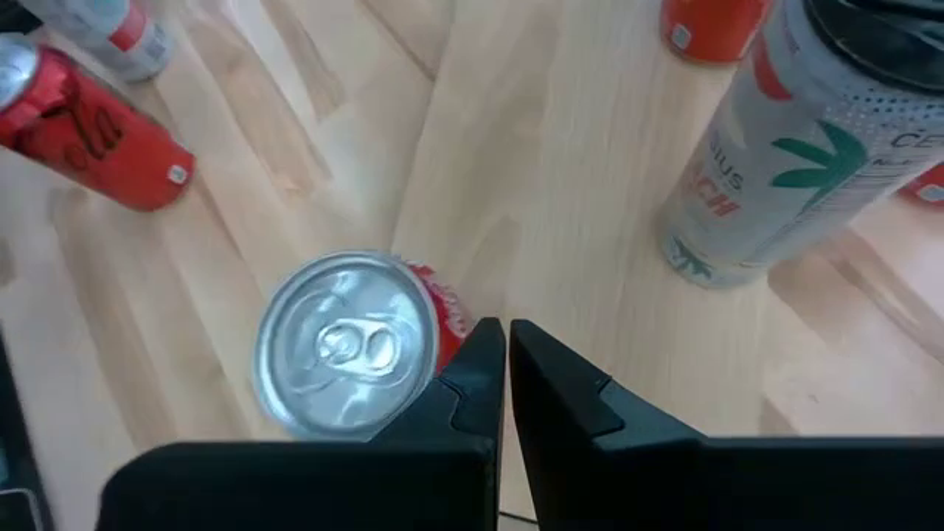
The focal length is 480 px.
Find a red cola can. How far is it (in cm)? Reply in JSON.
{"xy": [74, 126], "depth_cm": 27.8}
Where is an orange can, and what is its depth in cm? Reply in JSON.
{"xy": [710, 27], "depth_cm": 24.6}
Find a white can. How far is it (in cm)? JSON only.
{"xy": [109, 27], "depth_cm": 36.2}
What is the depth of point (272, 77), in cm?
38.8
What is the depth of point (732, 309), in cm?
23.3
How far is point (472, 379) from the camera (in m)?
0.07
